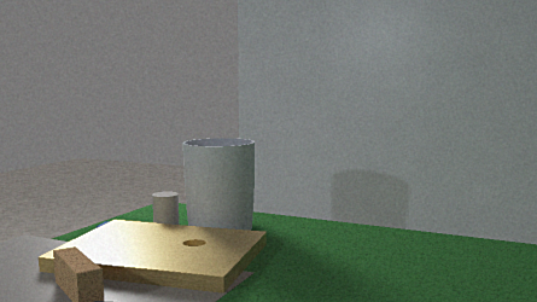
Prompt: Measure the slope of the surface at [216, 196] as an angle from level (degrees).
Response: approximately 88°

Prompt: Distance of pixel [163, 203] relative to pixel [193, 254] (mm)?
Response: approximately 148 millimetres

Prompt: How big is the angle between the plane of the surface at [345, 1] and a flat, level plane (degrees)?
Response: approximately 90°

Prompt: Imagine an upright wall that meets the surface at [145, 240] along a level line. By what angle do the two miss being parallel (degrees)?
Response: approximately 90°

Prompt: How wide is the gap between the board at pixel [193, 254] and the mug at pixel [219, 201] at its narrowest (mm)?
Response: approximately 10 millimetres

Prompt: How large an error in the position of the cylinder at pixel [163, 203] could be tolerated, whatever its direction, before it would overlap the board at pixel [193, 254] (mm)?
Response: approximately 18 millimetres

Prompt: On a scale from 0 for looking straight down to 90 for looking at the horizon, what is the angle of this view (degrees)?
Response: approximately 82°

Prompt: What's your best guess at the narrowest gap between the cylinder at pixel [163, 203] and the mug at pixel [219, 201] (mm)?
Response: approximately 10 millimetres

